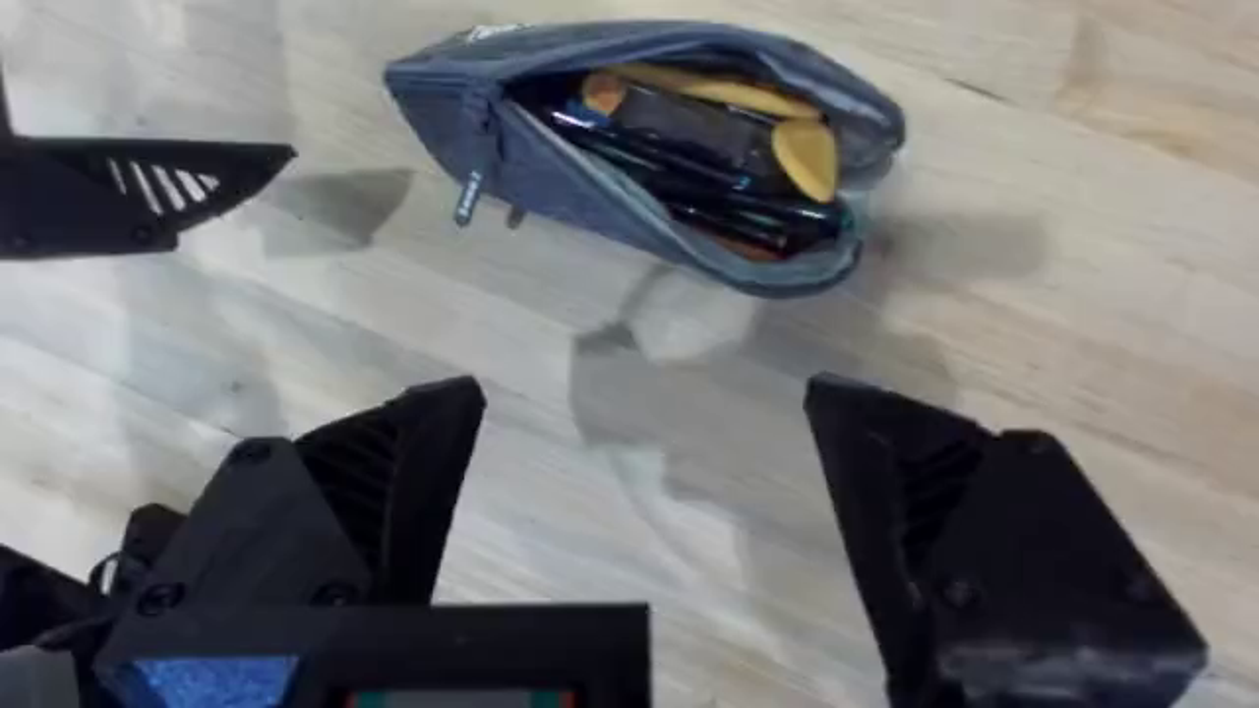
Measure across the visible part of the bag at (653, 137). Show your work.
Actual span: about 22.1 cm
Edge pixels: (386, 72), (867, 190)
Span in pixels = sqrt((867 - 386)^2 + (190 - 72)^2) = 495 px
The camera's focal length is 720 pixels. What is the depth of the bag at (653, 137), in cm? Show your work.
Distance = focal length * actual span / span in pixels = 720 * 22.1 / 495 = 32.1 cm
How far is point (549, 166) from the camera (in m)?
0.312
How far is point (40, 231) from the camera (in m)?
0.247
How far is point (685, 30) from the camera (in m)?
0.268
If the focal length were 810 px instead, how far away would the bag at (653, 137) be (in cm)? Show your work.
Distance = focal length * actual span / span in pixels = 810 * 22.1 / 495 = 36.2 cm
